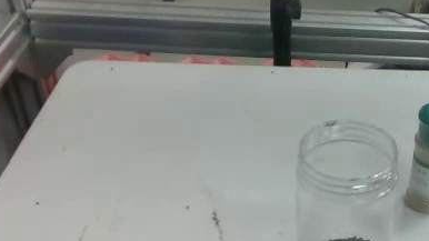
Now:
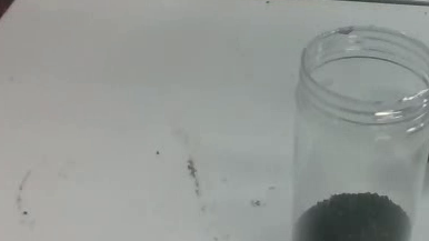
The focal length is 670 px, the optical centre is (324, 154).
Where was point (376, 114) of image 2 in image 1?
[353, 187]
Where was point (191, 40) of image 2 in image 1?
[209, 109]
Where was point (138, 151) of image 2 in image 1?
[171, 206]
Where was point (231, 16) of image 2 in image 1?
[242, 85]
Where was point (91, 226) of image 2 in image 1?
out of view
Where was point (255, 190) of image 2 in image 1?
[267, 235]
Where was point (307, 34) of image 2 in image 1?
[306, 100]
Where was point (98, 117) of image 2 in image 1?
[137, 178]
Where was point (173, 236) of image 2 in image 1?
out of view
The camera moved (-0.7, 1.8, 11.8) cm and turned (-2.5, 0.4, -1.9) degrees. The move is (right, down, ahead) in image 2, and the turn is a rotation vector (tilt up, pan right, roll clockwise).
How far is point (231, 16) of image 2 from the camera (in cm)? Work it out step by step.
Match in image 1: (242, 85)
Lens distortion: small
Corrected for the turn = (242, 85) rotated by (2.5, -0.4, 1.9) degrees = (240, 52)
Shift in y = 52 − 16 = 36 px
Pixels from centre = 52 − 154 = -102 px
Depth = (focal length × move down − pixels from centre × move ahead) ÷ shift = (670 × 1.8 − (-102) × 11.8) ÷ 36 = (1206 − (-1203.6)) ÷ 36 = 2409.6 ÷ 36 = 66.9 cm
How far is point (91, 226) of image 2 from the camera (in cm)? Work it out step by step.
Match in image 1: out of view, so can't triangulate
Depth ≈ 44.7 cm
